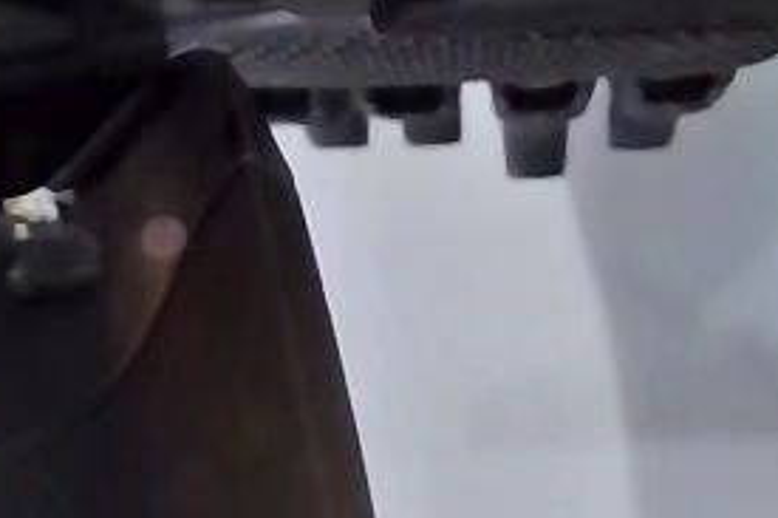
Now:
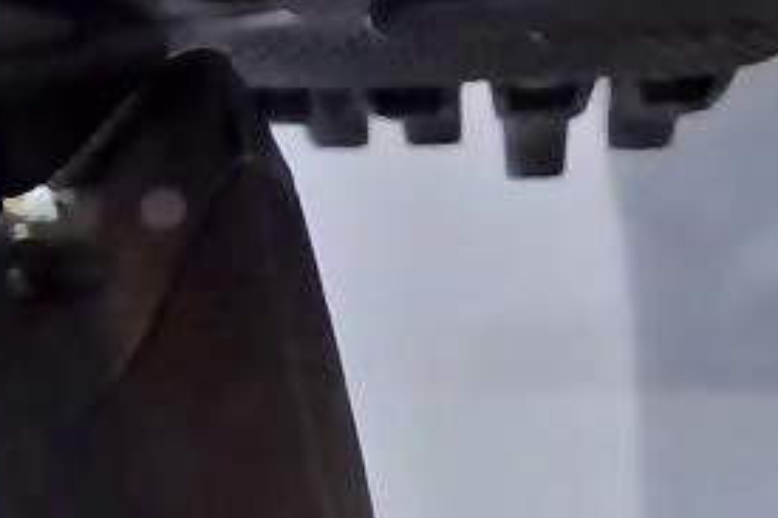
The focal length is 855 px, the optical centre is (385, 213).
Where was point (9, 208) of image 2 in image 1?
on the gripper
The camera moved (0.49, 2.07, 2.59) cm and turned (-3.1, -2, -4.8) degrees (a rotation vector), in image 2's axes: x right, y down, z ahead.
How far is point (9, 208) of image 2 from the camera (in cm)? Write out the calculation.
Match in image 1: it moves with the camera, so can't triangulate
Estimated depth: about 4.8 cm
